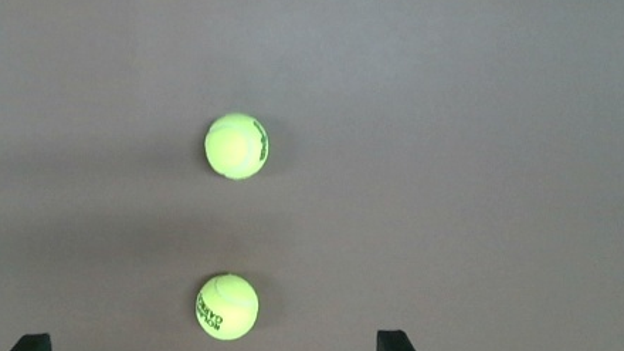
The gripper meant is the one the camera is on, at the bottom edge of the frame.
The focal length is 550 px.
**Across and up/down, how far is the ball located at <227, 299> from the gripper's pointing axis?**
Left 0.4 in, then down 6.0 in

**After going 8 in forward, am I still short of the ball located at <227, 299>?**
Yes

